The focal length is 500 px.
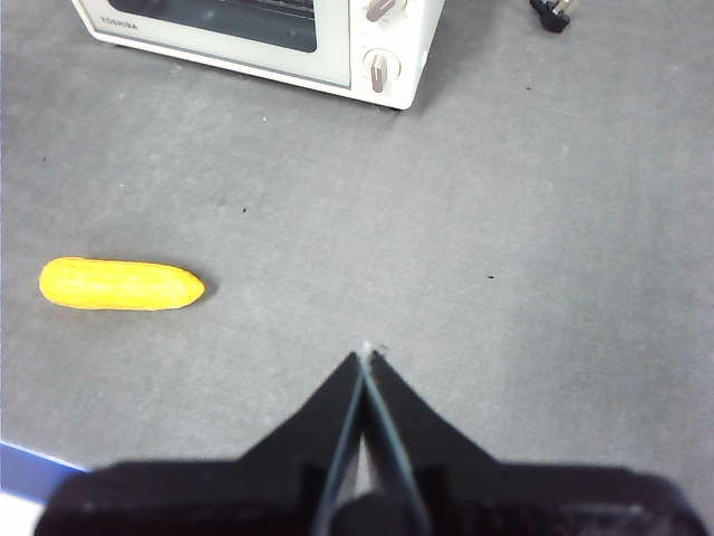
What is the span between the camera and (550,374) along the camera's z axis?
0.439 m

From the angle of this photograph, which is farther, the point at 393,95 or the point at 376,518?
the point at 393,95

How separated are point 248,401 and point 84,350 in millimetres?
150

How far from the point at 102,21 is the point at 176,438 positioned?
44.3 centimetres

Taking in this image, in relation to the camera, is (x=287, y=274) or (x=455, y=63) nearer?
(x=287, y=274)

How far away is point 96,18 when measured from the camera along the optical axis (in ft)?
1.767

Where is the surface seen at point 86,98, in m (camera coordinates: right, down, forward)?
(-0.306, -0.184, 0.554)

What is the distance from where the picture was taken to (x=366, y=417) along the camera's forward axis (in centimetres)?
11.3

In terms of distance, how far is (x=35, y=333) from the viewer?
440mm

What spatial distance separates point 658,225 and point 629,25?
28.7cm

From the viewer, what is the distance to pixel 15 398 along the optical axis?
1.366 ft

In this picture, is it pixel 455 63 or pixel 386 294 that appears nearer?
pixel 386 294

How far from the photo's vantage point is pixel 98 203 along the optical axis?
497 millimetres

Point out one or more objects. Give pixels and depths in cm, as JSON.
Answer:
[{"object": "corn cob", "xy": [119, 285], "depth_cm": 42.1}]

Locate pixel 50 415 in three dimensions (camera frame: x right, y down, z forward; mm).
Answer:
(-257, 122, 412)

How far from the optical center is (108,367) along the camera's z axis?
0.430 meters

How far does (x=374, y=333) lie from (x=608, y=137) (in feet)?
1.115

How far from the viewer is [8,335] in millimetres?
438
